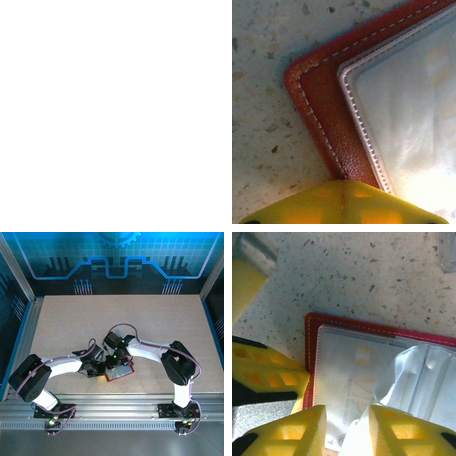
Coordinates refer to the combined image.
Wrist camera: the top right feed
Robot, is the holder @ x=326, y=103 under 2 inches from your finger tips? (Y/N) Y
